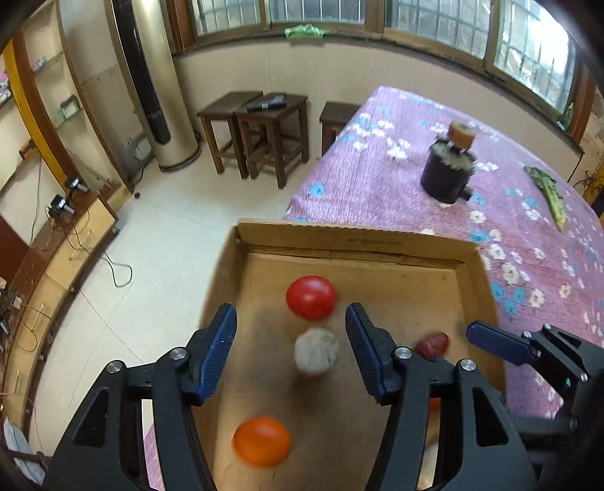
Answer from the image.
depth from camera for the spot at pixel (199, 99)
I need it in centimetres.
141.6 centimetres
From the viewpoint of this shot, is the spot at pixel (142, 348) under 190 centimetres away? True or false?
True
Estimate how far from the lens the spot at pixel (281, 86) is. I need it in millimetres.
1149 millimetres
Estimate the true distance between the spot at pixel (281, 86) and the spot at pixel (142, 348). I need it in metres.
1.596 metres
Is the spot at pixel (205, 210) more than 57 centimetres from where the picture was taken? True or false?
True
